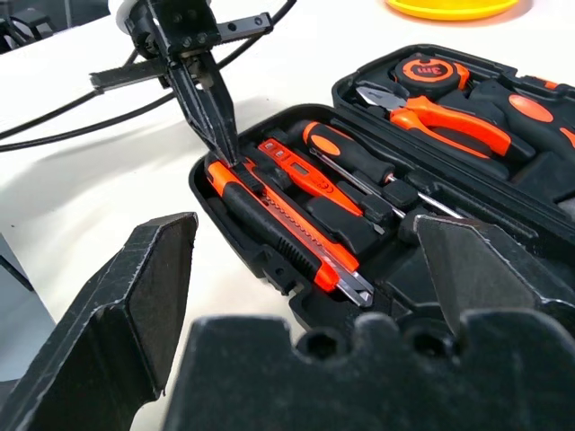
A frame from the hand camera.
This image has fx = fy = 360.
Query: How far into the scene is the tape measure seen at (430,70), counting from the camera?
Result: 308 millimeters
Query: Distance of the tape measure seen at (430,70) relative to the spot at (22,198)?
Result: 365 millimeters
Query: Can you measure the spot at (222,235) to the spot at (530,166)?
Result: 207 millimeters
Query: Along the viewing direction, how far away is the spot at (530,225)?
Result: 198 millimeters
Query: Please identify which of the spot at (182,170) and the spot at (534,345) is nearest the camera.
Result: the spot at (534,345)
Query: How far is the spot at (222,235) from me, looking through this camera?
Result: 249 millimeters
